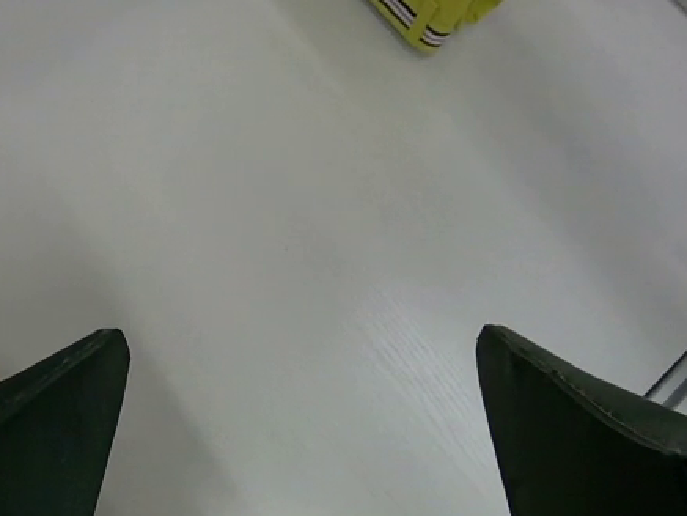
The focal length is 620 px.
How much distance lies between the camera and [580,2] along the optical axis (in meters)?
0.633

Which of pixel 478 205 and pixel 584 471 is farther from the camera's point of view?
pixel 478 205

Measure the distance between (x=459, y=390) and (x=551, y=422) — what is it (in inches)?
15.25

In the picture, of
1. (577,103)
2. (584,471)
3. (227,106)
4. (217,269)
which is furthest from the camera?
(577,103)

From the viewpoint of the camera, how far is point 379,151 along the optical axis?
0.530 m

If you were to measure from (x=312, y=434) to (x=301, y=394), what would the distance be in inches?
1.20

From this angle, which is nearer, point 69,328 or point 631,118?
point 69,328

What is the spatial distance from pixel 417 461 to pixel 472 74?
34.6 cm

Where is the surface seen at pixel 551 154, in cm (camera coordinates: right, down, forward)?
(18.6, -9.3, 56.8)

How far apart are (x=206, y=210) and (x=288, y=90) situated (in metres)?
0.132

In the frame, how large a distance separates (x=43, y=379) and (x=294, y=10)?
1.692ft

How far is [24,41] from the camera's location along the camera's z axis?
48.9 centimetres

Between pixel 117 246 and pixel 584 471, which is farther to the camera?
pixel 117 246

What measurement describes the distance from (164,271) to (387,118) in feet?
0.766

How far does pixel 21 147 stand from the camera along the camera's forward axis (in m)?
0.463

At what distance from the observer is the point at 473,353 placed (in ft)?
1.622

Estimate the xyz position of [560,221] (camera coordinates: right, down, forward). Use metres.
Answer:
(0.187, -0.032, 0.549)

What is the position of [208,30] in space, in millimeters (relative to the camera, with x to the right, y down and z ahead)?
(-119, -199, 530)

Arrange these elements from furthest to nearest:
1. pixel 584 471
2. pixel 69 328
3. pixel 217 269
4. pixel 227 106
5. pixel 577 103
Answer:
pixel 577 103 > pixel 227 106 > pixel 217 269 > pixel 69 328 > pixel 584 471

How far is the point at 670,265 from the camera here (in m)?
0.560

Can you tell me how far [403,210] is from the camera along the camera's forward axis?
1.702 ft

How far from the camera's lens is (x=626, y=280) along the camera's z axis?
54.5cm

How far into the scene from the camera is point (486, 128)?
561 millimetres
